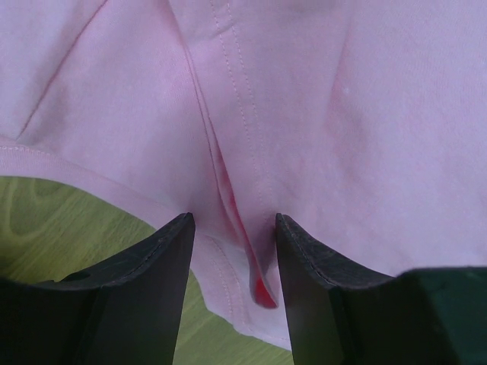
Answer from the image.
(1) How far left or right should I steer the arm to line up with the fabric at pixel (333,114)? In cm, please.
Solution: 4.9 centimetres to the right.
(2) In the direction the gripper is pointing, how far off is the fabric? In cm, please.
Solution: 3.8 centimetres.
